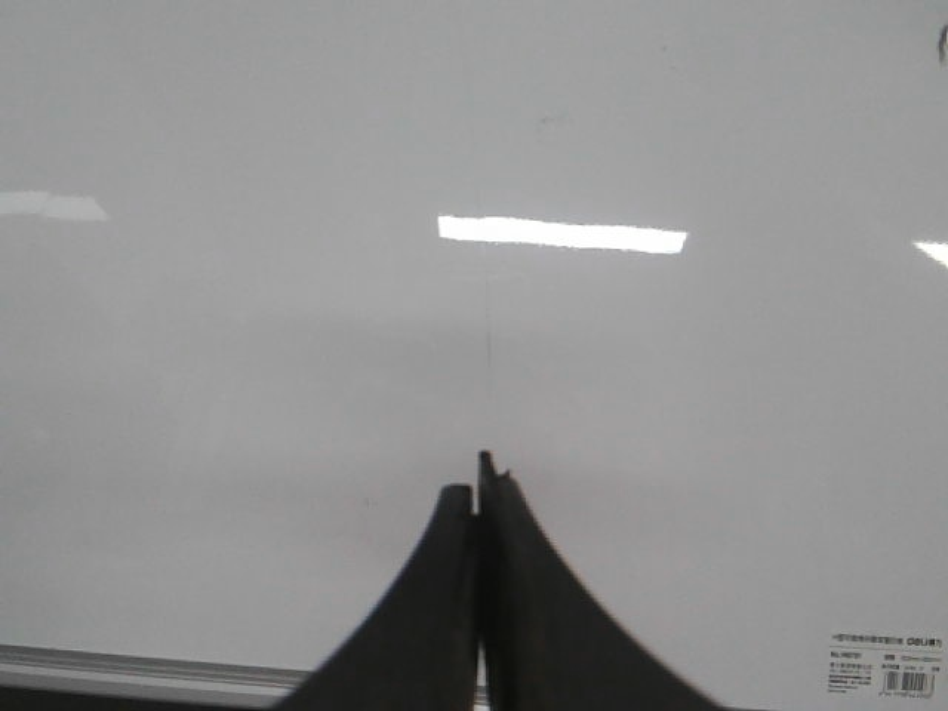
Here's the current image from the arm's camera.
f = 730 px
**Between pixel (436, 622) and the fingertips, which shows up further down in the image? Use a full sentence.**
In the image, pixel (436, 622) appears further down.

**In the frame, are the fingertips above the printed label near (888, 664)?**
Yes.

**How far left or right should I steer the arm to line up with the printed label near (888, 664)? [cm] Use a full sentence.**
To line the gripper up with the printed label near (888, 664), it needs to move 17.5 centimetres right.

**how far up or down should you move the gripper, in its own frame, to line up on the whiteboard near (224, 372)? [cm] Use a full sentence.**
The gripper's vertical error to the whiteboard near (224, 372), expressed in its own frame, is 5.3 centimetres down.

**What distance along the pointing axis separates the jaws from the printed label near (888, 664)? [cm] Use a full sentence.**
Projected onto the approach axis, the distance from the fingertips to the printed label near (888, 664) comes to 14.9 centimetres.

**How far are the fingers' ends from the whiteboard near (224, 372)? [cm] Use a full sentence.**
The whiteboard near (224, 372) is located 22.5 centimetres from the end effector's fingertips.

